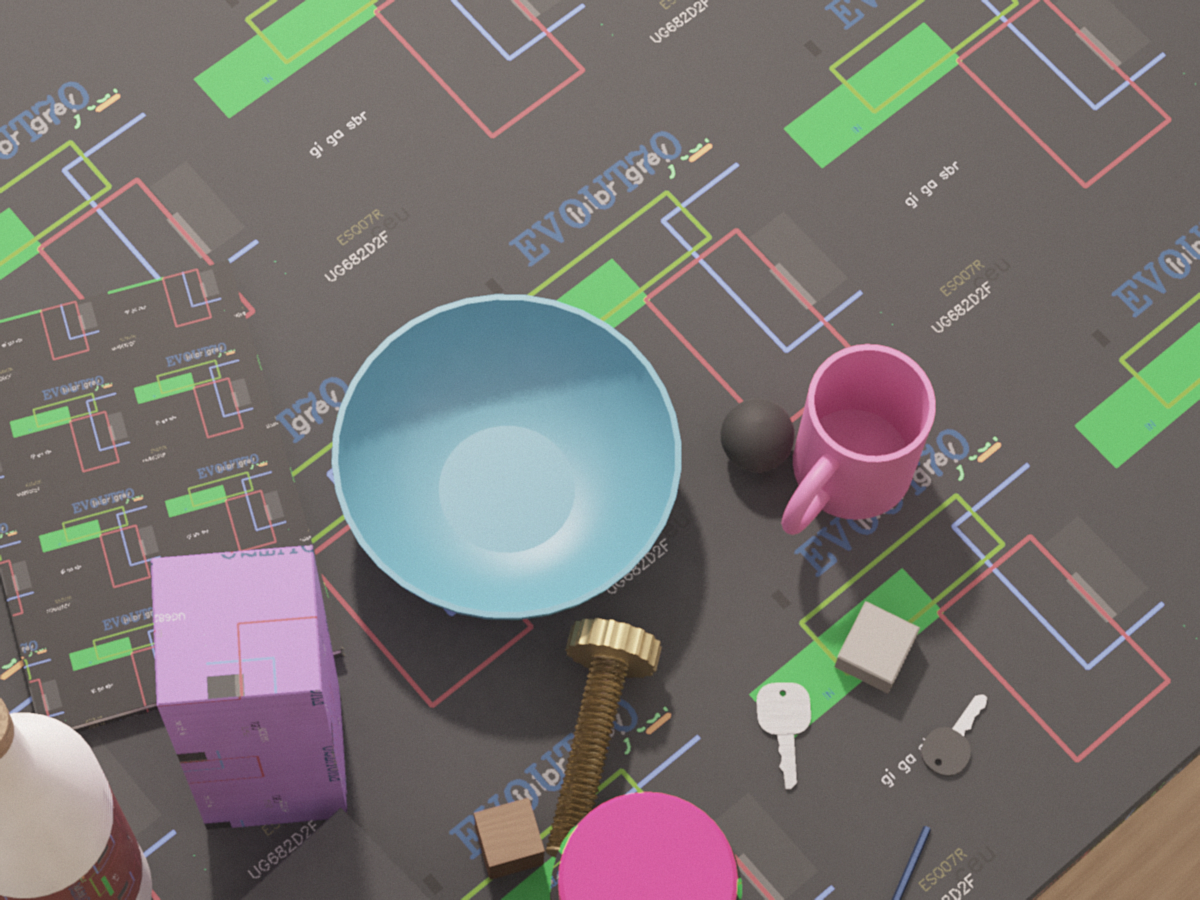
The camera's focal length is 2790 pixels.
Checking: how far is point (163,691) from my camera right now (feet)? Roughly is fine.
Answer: The depth of point (163,691) is 4 feet.
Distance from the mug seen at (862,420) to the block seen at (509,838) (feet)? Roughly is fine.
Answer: distance from the block seen at (509,838) to the mug seen at (862,420) is roughly 1 foot
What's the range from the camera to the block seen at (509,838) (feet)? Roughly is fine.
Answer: The block seen at (509,838) has a depth from the camera of 5 feet.
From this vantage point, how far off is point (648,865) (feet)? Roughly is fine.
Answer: Relative to the camera, point (648,865) sits at a depth of 4 feet.
